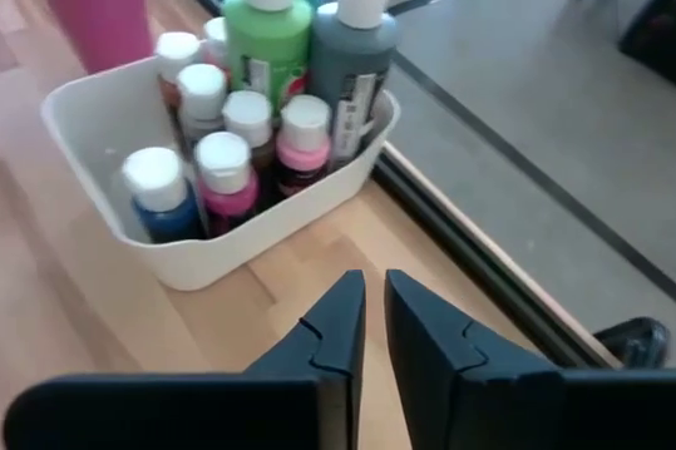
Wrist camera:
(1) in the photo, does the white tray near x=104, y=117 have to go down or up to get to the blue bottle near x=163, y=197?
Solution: down
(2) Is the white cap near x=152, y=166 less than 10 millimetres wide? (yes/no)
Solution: no
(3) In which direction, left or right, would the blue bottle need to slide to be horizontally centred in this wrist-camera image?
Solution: right
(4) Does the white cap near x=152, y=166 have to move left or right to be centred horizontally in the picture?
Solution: right
